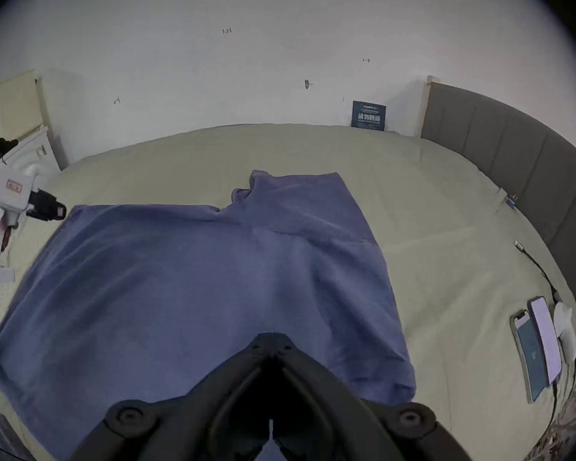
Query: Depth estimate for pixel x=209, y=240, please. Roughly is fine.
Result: 22 centimetres
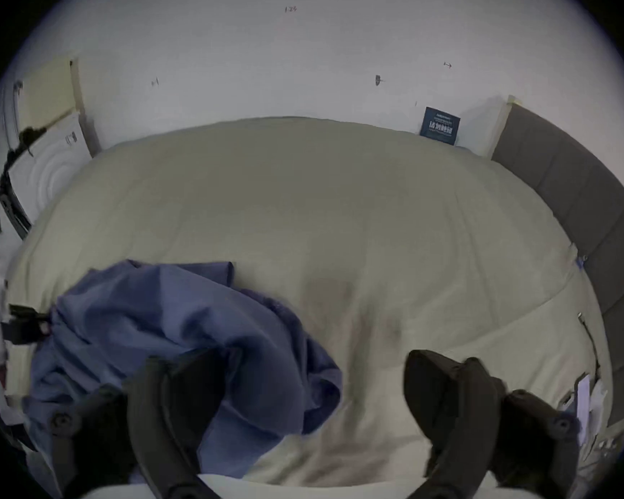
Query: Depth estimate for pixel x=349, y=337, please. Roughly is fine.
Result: 15 centimetres
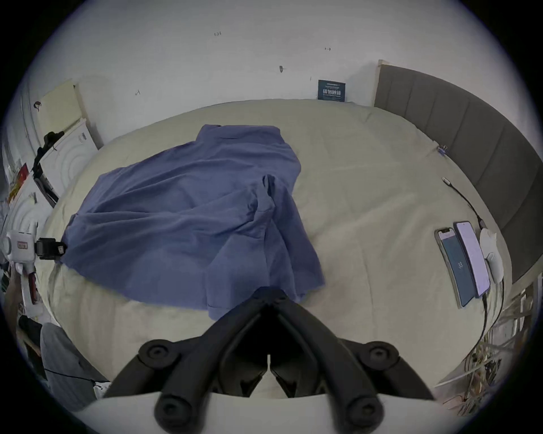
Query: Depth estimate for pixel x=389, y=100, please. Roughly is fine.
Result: 54 centimetres
